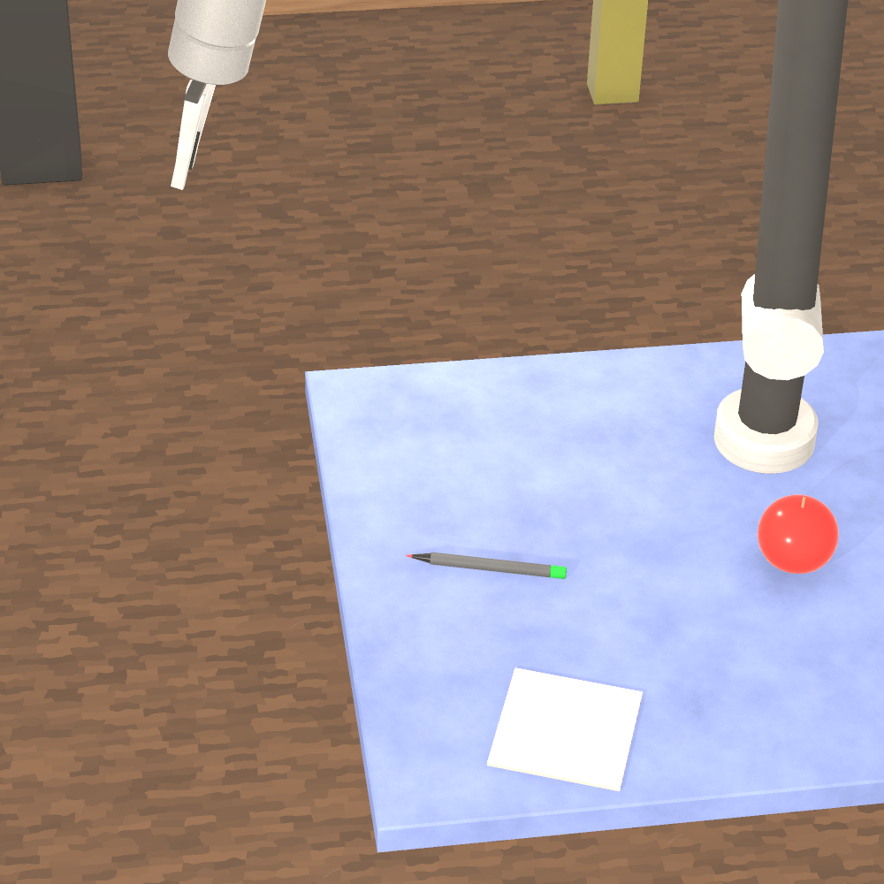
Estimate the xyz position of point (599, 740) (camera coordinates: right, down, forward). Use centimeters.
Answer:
(12.9, 24.4, 190.0)

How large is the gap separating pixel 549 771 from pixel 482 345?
1.494m

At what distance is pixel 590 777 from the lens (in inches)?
73.61

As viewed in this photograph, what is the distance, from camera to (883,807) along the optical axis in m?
2.680

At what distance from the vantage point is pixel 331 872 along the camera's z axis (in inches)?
101.93

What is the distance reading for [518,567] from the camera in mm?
2043

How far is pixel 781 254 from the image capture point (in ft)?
6.621

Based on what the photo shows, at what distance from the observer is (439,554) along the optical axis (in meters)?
2.051

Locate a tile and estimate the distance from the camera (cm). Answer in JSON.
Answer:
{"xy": [566, 729], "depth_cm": 190.8}

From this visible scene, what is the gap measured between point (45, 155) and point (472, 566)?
1.724 metres

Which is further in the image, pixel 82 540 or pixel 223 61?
pixel 82 540

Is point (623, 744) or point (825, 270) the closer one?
point (623, 744)

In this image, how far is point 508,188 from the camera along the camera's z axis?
3.609 metres

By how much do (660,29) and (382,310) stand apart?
92.7cm

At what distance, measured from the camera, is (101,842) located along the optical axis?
2.613 m

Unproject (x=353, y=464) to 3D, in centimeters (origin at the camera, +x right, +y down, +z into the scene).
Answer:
(-8.2, 2.1, 215.6)

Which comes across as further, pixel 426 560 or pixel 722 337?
pixel 722 337

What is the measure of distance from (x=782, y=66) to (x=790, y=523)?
0.396 meters
